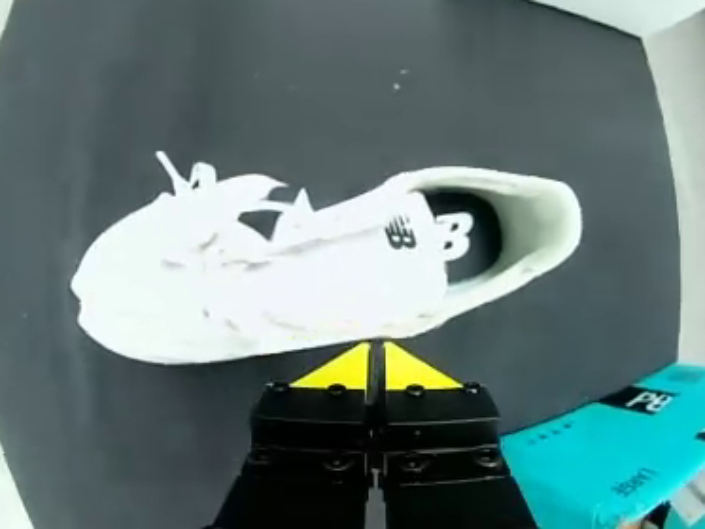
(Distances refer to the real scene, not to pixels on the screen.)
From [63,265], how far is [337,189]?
8.09 inches

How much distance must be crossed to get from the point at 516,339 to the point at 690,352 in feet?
1.107

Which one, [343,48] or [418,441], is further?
[343,48]

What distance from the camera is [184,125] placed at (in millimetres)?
245

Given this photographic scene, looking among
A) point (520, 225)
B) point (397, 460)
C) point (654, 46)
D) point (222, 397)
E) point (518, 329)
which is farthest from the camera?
point (654, 46)

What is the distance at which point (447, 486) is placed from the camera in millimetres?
68

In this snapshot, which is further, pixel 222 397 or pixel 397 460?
pixel 222 397

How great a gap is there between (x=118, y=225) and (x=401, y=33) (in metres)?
0.251

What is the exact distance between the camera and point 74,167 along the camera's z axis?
8.96 inches

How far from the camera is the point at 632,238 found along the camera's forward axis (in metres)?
0.338

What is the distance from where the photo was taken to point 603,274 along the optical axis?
328mm

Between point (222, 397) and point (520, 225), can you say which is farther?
point (222, 397)

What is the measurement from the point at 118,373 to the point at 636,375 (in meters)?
0.478

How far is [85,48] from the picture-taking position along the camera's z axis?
22.3 cm

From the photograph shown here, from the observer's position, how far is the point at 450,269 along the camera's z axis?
28.9 centimetres

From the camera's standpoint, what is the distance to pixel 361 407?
0.084 metres

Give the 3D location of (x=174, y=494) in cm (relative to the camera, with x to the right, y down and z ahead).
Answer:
(-13.5, 17.9, 24.7)

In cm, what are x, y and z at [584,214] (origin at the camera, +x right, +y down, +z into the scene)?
(21.3, -4.0, 32.1)

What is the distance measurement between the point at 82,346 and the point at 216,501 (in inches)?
5.81

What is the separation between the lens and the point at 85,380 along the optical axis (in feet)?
0.765

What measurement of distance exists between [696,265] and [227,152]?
0.586 meters

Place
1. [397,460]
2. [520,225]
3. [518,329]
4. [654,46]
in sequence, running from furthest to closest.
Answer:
[654,46] > [518,329] > [520,225] > [397,460]

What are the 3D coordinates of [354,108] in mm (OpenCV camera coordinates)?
(0, -111, 272)
